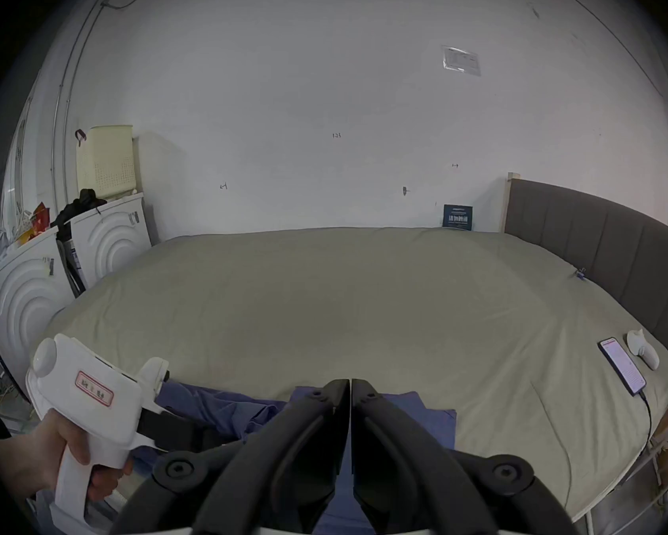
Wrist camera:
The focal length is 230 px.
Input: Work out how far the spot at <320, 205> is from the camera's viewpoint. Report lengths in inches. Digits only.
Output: 44.5
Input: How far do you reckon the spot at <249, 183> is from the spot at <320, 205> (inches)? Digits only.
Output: 16.1
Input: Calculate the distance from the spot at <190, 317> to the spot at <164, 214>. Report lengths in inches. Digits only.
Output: 47.7
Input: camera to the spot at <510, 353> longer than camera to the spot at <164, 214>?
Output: No.
